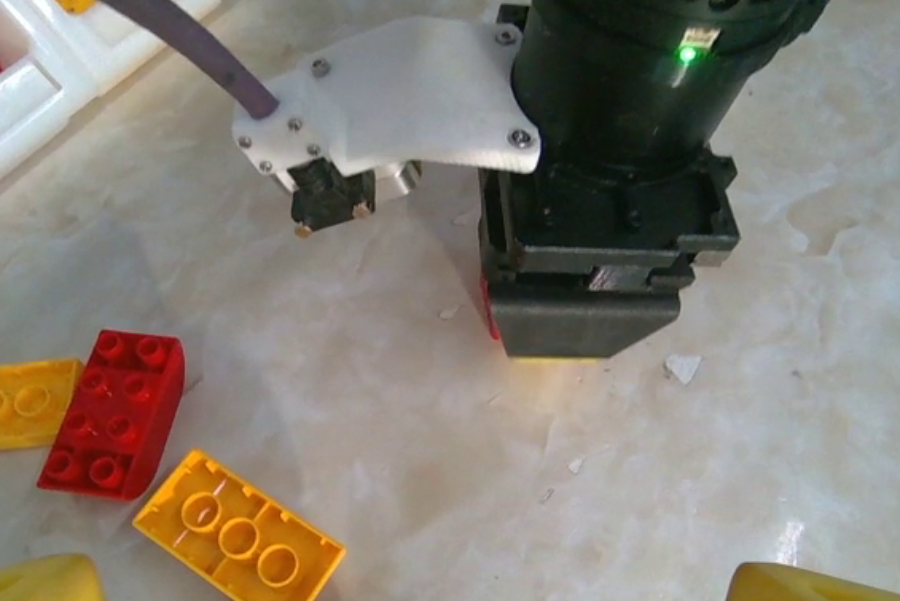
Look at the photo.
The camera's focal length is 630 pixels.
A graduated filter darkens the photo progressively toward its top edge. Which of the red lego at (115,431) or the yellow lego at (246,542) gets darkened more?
the red lego
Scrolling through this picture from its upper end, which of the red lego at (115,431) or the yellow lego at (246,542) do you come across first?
the red lego
